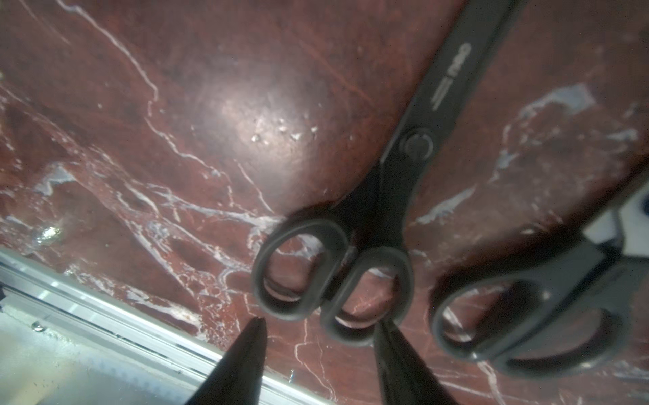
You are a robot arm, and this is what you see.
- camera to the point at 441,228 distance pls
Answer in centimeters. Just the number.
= 8.7
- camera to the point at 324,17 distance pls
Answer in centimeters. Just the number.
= 6.1
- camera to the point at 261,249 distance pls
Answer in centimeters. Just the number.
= 10.1
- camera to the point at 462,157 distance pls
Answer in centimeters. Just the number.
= 7.3
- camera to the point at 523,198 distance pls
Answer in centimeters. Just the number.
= 7.6
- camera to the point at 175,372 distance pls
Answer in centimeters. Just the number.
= 20.2
